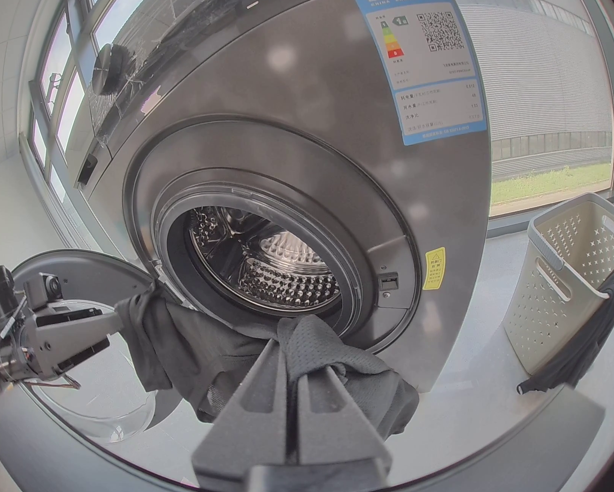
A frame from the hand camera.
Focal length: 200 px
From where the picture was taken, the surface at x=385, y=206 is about 15.6 centimeters away.
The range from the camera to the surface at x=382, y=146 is 12.6 centimeters.
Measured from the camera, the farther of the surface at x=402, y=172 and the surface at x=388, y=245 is the surface at x=388, y=245.
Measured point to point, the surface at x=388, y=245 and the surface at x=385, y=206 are 4.2 centimeters apart.
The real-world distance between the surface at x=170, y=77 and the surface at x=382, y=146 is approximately 18.5 centimeters.
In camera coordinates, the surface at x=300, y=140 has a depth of 13.6 centimeters.
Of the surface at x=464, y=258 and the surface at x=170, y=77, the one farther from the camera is the surface at x=464, y=258.
